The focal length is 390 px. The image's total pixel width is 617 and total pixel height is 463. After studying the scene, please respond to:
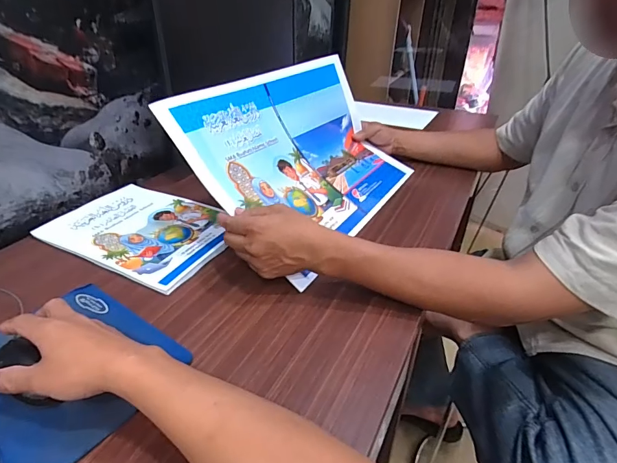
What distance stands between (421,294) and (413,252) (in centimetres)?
5.0

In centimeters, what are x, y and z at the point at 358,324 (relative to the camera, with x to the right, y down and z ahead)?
(5.8, 11.0, 46.4)

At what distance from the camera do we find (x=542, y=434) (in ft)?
1.613

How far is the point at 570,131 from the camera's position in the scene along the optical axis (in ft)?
2.099

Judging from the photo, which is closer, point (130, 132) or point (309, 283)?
point (309, 283)

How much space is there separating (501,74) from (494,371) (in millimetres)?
1596

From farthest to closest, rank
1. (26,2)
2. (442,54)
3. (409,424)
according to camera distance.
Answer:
1. (442,54)
2. (409,424)
3. (26,2)

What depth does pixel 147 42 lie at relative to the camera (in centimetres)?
75.3

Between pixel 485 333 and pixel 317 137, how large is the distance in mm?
487

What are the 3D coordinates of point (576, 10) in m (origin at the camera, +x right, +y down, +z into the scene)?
(0.328, -0.273, 0.504)

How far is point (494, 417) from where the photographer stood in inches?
22.57

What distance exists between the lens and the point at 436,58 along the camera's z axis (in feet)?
7.890

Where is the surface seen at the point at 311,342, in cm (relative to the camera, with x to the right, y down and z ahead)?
(0.2, 12.4, 43.6)

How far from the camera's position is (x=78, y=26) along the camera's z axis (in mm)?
633

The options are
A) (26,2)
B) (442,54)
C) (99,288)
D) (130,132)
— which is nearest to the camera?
(99,288)

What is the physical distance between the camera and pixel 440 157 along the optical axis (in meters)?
0.908

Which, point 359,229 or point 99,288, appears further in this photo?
point 359,229

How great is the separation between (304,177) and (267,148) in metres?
0.081

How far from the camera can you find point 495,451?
0.546 metres

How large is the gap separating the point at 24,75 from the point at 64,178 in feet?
0.578

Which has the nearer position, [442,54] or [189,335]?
[189,335]

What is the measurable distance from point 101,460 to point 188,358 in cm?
11.8

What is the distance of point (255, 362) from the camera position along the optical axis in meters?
0.411
